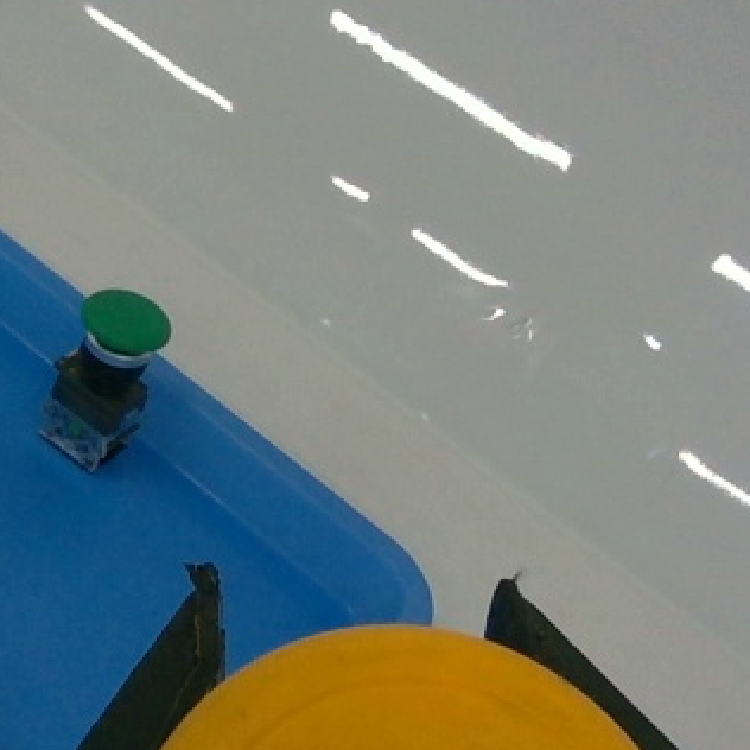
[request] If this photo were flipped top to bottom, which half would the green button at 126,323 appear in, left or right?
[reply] left
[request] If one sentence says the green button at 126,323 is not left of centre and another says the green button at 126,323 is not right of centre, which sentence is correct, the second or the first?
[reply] the second
